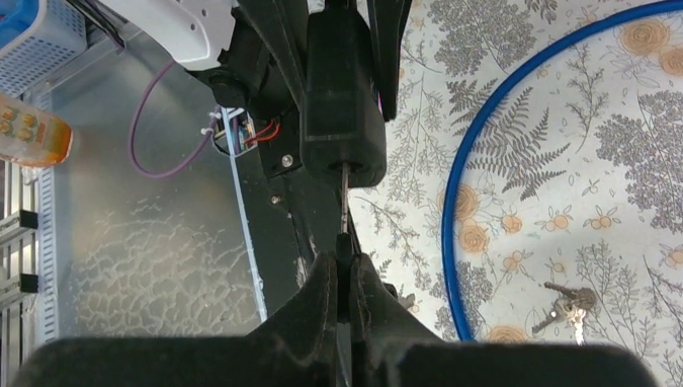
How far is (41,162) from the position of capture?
2.291 ft

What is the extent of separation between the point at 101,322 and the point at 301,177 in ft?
1.141

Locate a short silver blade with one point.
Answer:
(345,202)

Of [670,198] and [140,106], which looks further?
[140,106]

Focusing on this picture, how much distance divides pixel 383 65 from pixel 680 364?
36.7 cm

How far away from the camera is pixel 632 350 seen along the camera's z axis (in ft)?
1.165

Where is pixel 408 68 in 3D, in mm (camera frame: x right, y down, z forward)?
(78, -145, 512)

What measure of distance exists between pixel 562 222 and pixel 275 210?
31.2 centimetres

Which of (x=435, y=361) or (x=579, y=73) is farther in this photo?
(x=579, y=73)

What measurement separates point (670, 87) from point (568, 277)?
19.9 centimetres

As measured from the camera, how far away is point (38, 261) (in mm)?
681

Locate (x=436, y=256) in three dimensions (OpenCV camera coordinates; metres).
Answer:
(0.096, 0.064, 0.441)

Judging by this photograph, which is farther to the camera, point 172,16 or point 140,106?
point 140,106

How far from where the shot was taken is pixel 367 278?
0.113 meters

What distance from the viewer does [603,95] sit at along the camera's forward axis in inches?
16.45

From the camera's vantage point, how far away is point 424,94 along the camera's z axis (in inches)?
19.45

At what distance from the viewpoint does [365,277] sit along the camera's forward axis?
114 mm

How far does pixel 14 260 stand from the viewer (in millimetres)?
705
